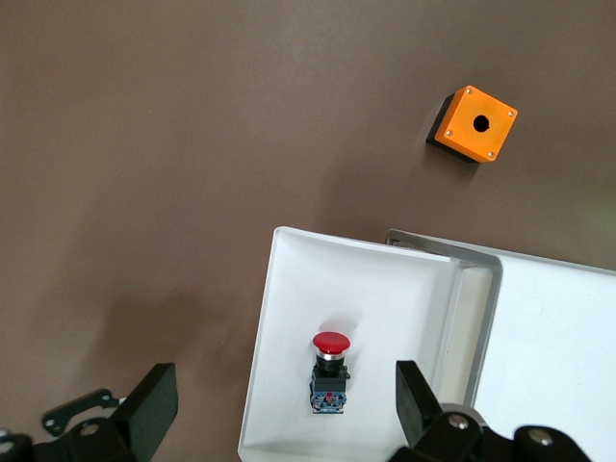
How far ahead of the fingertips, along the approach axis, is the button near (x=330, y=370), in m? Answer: about 0.203 meters
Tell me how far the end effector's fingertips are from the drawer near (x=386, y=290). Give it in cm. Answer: about 25.7 centimeters
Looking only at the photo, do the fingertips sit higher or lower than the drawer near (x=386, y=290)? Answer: lower
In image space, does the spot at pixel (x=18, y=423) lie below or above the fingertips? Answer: below
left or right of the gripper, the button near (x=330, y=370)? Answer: right
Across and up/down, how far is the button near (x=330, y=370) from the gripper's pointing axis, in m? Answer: right by 0.034 meters / down by 0.104 meters
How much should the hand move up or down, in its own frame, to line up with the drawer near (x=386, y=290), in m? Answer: down by 0.030 meters
